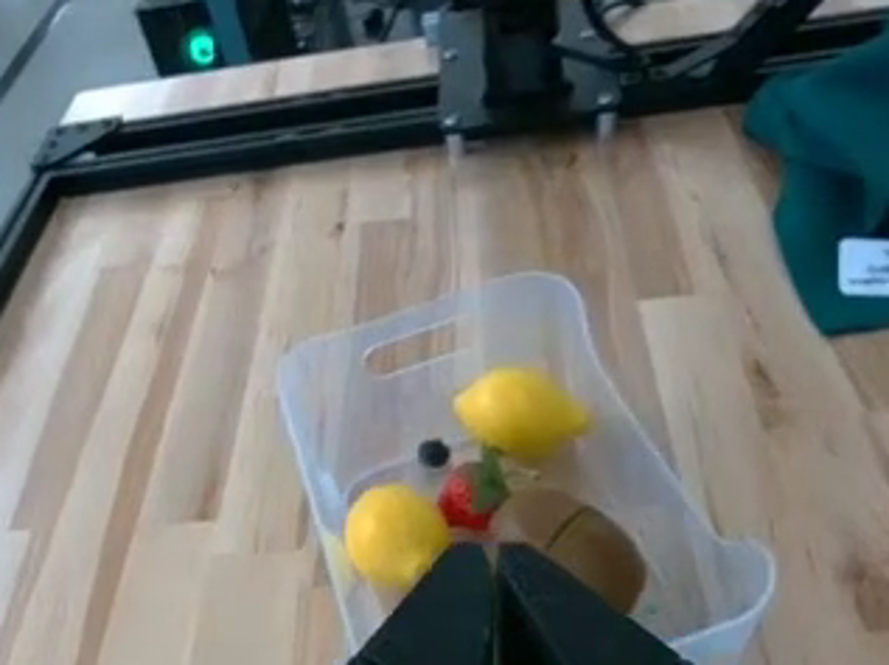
open gripper how much for the lemon at (x=517, y=411)? I need it in inches. Return JSON.
Answer:
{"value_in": 1.8}
Say the depth of the strawberry at (x=475, y=489). I need it in inches. Return JSON.
Answer:
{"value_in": 14.8}
Can you tell how far the lemon at (x=517, y=411) is from the camera? I need it in inches. Return JSON.
Answer:
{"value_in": 15.9}
distance the brown kiwi at (x=542, y=520) and the strawberry at (x=475, y=489)
I need it in inches. Return JSON.
Answer:
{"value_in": 1.5}
